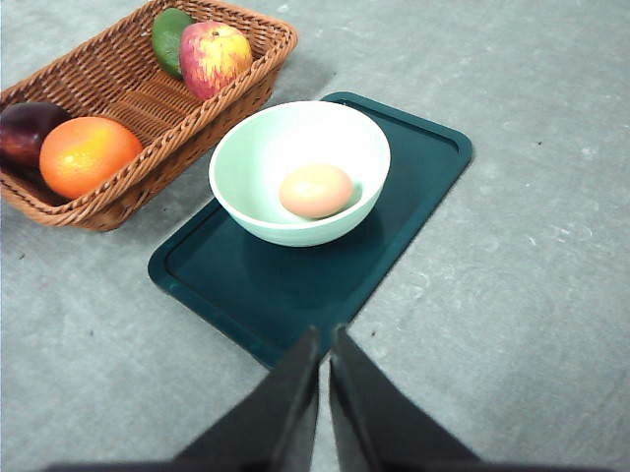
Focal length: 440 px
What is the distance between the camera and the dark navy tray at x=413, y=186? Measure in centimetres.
~38.2cm
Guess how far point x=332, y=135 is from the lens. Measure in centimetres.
~36.3cm
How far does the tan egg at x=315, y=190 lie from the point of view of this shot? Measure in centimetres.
~32.9cm
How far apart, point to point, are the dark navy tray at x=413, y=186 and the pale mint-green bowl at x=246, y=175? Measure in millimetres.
~142mm
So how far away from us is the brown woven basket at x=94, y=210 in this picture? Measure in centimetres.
~32.5cm
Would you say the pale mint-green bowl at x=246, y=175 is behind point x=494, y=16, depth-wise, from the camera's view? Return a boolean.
false
